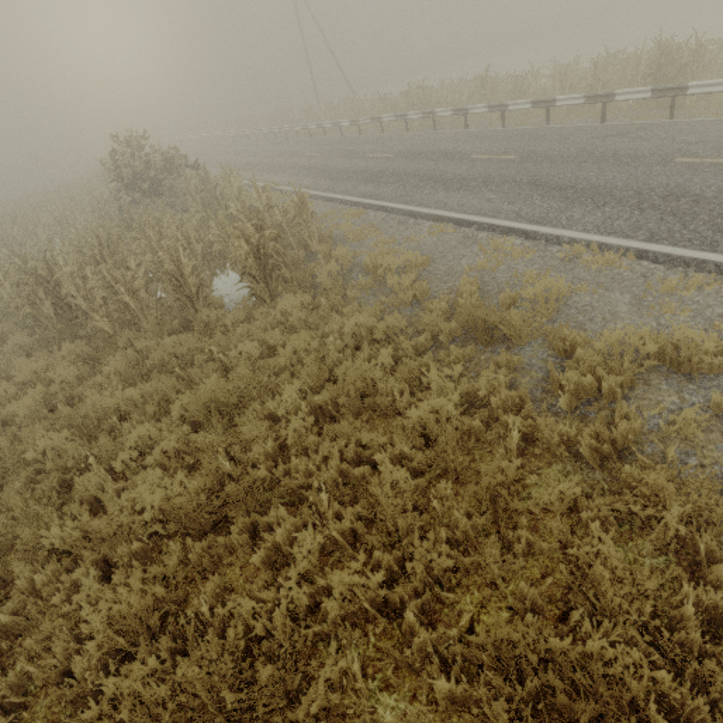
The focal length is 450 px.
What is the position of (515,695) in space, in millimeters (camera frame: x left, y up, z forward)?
(-994, -2153, 3014)

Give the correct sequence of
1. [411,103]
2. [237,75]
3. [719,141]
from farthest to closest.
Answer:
[237,75] > [411,103] > [719,141]

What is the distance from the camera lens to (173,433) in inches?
231

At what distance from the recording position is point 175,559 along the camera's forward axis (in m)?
4.29

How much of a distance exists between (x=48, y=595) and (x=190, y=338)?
169 inches

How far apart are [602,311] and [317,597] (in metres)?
5.09

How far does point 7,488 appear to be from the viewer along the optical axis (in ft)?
18.8

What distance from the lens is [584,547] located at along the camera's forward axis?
3503mm

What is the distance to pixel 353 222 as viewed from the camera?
12.1 meters

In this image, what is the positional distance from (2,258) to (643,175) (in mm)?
18657

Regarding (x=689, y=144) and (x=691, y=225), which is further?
(x=689, y=144)

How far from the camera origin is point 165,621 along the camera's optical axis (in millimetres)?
4295

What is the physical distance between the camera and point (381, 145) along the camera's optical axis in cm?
1915

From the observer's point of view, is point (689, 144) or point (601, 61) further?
point (601, 61)

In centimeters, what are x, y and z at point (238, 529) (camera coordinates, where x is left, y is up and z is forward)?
(127, -173, 471)

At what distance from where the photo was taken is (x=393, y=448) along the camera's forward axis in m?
5.17

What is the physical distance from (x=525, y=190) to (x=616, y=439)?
7557 mm

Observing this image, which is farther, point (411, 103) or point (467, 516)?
point (411, 103)

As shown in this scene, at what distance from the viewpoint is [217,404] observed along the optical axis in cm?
657

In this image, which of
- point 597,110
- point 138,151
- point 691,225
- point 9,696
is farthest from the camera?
point 138,151
